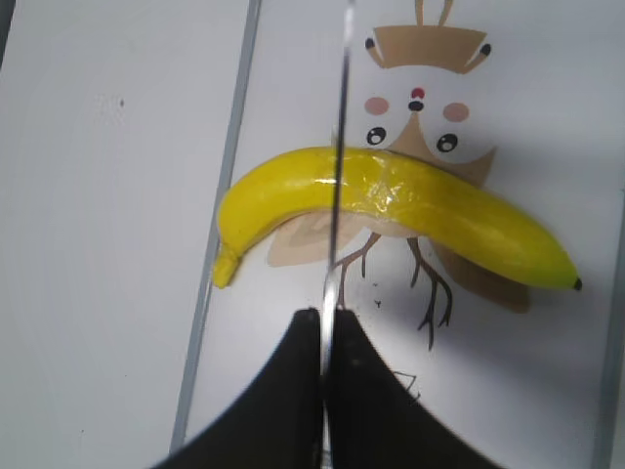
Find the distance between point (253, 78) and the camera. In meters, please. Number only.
0.279

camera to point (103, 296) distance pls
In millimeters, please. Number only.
299

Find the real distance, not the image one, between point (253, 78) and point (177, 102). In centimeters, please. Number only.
5.1

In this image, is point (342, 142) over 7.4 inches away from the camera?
yes

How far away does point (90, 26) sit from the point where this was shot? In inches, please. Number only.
12.2

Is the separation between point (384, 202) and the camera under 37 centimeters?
yes

